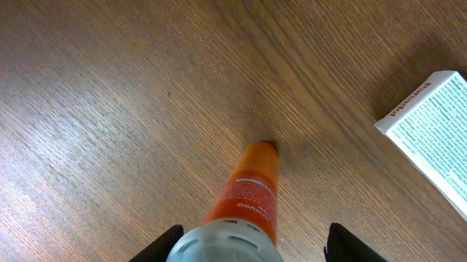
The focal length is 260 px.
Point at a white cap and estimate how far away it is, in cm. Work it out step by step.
Position in the image: (224, 257)
Opposite edges: (169, 254), (279, 254)
Span in pixels = 279 - 169 = 110 px
Actual span ~ 3.0 cm
Depth = focal length * actual span / span in pixels = 260 * 3.0 / 110 = 7.1 cm
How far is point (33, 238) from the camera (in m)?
0.252
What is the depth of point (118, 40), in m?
0.202
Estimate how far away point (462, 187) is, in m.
0.159
